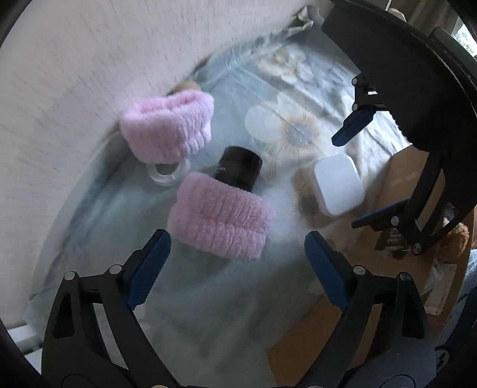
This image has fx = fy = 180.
Give your best guess for how wide the pink roll at (216,217) is. Answer in inches. Reply in plain English.
Answer:
My estimate is 2 inches.
Report the longest visible dimension of the pink roll at (216,217). Answer in inches. Reply in plain English.
Answer:
It's about 3 inches long.
